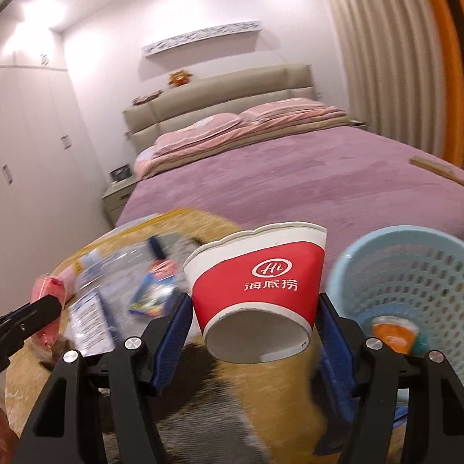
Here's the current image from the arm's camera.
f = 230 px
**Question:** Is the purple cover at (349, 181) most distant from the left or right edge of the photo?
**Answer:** Left.

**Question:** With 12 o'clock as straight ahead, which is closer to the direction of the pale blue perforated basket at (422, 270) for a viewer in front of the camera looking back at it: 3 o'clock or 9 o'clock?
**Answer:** 9 o'clock.

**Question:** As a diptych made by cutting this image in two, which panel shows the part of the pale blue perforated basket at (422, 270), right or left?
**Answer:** Right.

